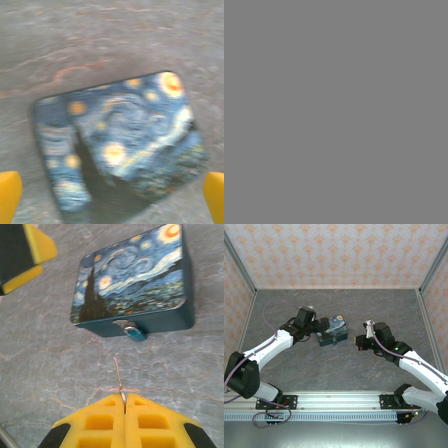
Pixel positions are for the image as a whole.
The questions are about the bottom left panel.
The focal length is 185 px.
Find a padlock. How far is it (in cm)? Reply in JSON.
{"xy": [133, 332], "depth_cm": 27.0}
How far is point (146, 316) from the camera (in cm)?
22.5
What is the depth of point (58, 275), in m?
0.477
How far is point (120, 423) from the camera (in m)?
0.065
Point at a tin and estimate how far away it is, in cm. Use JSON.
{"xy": [128, 278], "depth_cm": 24.9}
